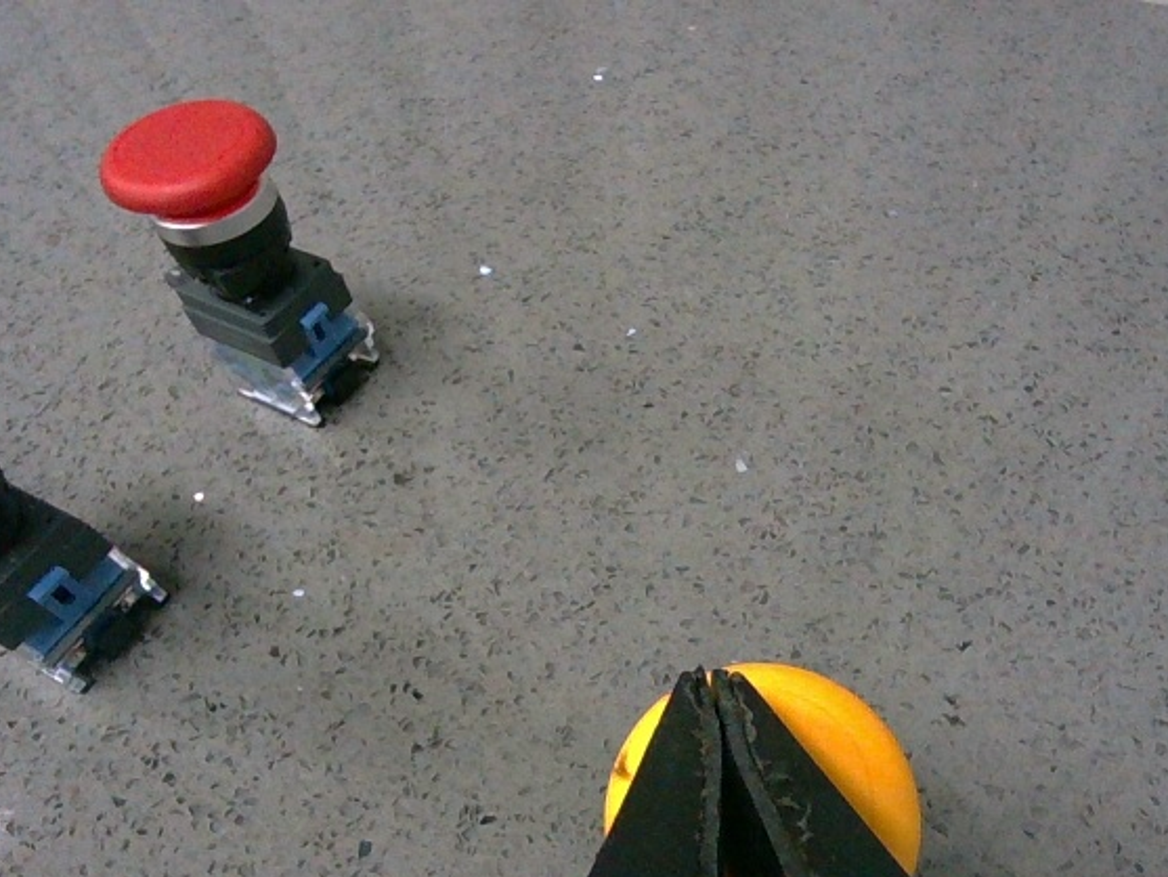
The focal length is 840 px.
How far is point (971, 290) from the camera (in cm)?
25.7
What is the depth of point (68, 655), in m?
0.190
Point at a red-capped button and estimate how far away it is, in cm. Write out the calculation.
Pixel: (189, 162)
Endpoints: (101, 160), (269, 160)
Size in pixels = 269 − 101 = 168 px
Actual size ≈ 3.6 cm
Distance from the camera = focal length × actual size / size in pixels = 840 × 3.6 / 168 = 18.0 cm
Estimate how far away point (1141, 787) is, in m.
0.174
